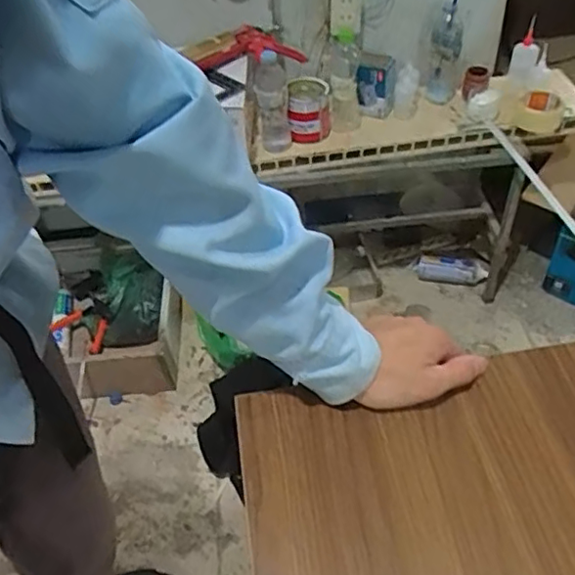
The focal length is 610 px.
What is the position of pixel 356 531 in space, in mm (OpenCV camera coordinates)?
(48, 171, 424)

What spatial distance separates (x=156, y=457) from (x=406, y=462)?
1.062 m

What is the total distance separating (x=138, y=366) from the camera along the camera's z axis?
1.408m

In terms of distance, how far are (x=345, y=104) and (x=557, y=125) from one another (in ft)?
1.539

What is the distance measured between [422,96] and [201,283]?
1165 mm

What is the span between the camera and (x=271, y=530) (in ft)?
1.392

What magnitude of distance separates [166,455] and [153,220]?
1.139 meters

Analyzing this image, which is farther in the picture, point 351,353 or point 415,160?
point 415,160

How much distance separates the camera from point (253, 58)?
1.252m

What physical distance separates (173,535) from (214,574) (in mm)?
129

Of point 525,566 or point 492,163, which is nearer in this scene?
point 525,566

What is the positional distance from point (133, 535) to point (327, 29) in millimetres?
1257

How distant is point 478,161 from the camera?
1.335m

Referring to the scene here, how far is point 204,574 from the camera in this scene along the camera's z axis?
3.998 feet

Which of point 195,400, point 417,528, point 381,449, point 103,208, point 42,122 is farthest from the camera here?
point 195,400

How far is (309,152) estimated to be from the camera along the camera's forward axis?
1349 millimetres

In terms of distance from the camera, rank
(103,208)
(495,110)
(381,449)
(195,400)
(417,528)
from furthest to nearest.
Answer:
(195,400), (495,110), (381,449), (417,528), (103,208)

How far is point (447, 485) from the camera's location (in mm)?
442

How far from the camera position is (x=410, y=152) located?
1350 millimetres

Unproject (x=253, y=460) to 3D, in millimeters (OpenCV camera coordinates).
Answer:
(-26, 133, 467)

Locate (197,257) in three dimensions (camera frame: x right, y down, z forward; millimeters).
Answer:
(-57, -19, 383)

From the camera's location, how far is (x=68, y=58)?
0.906 feet

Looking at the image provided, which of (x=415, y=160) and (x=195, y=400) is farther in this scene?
(x=195, y=400)
